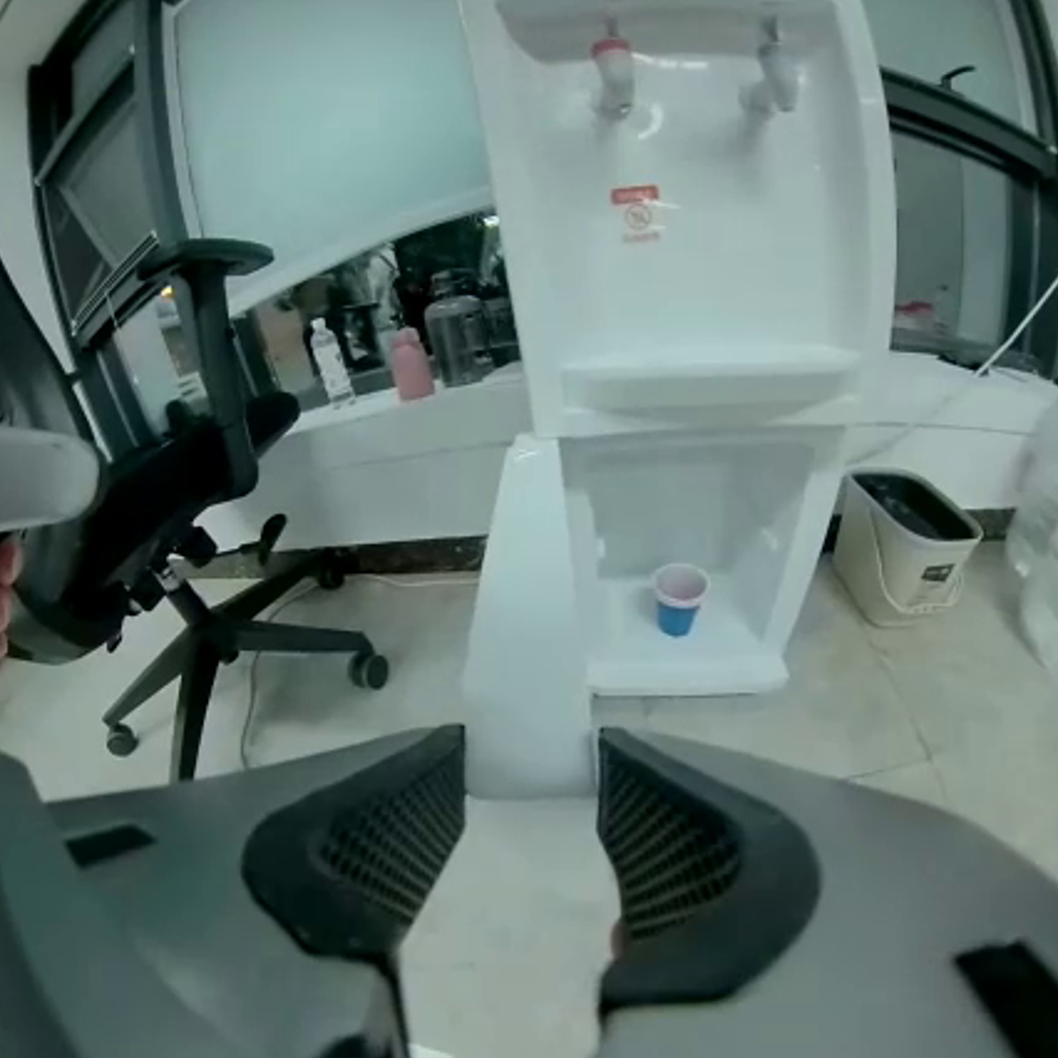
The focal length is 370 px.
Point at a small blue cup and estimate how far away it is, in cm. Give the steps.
Position in the image: (679, 587)
Endpoints: (681, 565), (681, 634)
Span in pixels = 634 - 565 = 69 px
Actual span ≈ 9.2 cm
Depth = focal length * actual span / span in pixels = 370 * 9.2 / 69 = 49.3 cm
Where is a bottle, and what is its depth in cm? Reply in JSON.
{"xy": [326, 351], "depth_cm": 76.4}
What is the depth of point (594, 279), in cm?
24.7
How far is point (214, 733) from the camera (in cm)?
53.4
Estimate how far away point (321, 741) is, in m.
0.516
